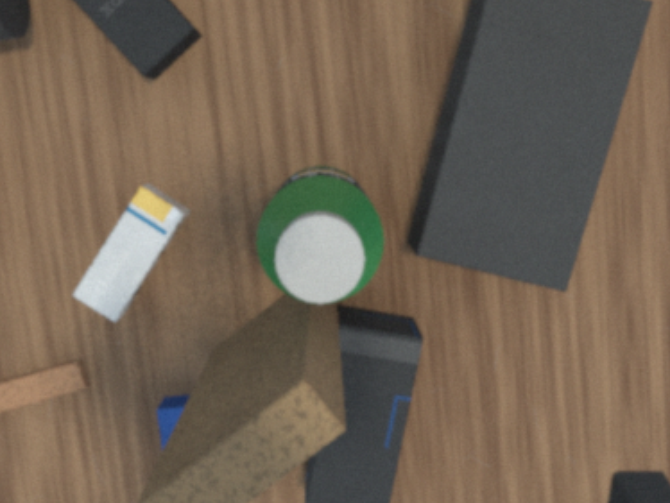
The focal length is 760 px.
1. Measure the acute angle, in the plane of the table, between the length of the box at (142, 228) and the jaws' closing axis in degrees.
56
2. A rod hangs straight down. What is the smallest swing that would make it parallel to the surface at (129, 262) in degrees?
90
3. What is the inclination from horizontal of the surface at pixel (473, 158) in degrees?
0
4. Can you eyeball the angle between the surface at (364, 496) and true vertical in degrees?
90
